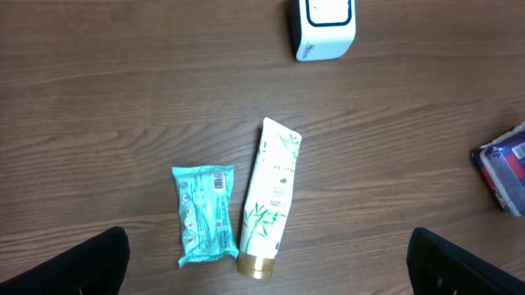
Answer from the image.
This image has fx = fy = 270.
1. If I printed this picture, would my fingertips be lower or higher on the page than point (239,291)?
Higher.
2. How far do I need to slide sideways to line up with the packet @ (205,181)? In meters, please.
0.081 m to the left.
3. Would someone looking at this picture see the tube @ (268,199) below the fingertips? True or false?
False.
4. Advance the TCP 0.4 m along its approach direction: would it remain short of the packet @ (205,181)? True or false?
False.
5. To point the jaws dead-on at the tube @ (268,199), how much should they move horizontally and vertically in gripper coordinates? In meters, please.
0.006 m to the right, 0.149 m down.
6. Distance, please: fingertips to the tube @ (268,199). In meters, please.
0.268 m.
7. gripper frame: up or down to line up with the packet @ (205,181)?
Down.
